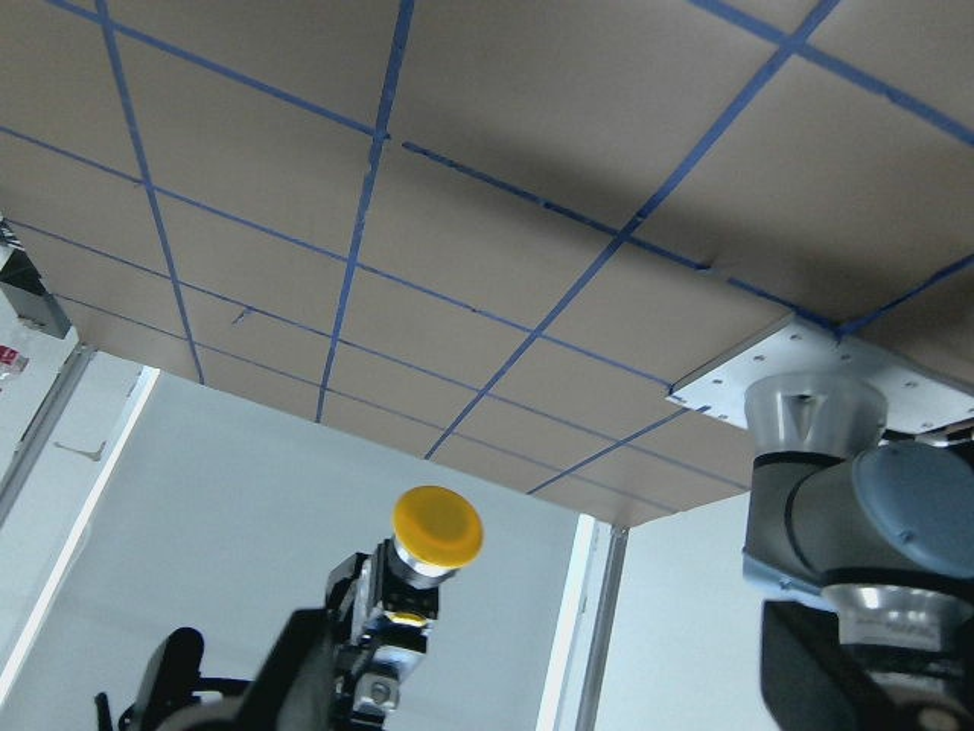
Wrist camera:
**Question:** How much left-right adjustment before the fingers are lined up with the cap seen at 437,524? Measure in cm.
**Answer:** 3.7cm to the left

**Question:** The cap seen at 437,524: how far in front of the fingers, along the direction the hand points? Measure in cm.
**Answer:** 16.4cm

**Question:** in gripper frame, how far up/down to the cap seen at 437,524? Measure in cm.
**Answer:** 3.4cm down

